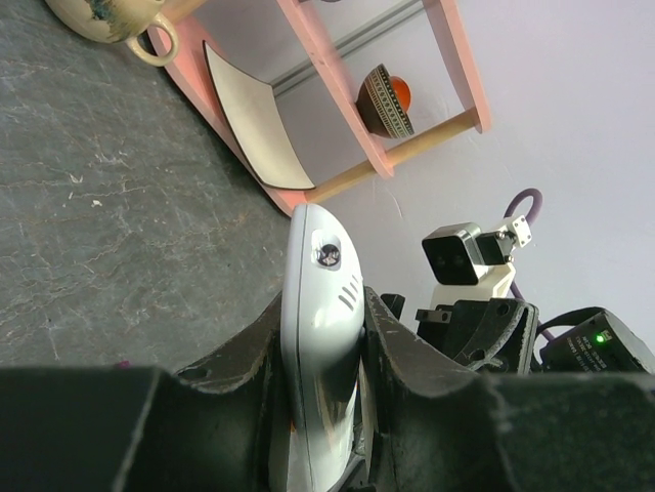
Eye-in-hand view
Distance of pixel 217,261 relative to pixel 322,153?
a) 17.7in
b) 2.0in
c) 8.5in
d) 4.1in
a)
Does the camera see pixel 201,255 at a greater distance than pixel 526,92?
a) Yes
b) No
b)
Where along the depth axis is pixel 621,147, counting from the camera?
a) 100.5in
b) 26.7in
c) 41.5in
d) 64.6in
b)
